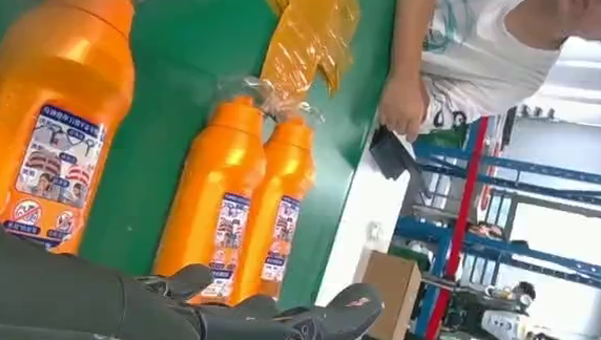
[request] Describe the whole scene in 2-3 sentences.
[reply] A dark gripper reaches in along the bottom edge toward three orange bottles on a green work surface, with some crinkled yellow plastic near the top. A person in a white shirt is at the upper right. Behind them are blue racks with a red beam, a brown cardboard box and assorted equipment.
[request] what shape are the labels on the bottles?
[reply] They're roughly rectangular.
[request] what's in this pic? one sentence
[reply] Orange bottles with printed labels lie on a green surface in front of dark gripper fingers, with a person in a white shirt and blue shelving off to the right.
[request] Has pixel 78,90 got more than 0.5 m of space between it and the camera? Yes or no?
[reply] no
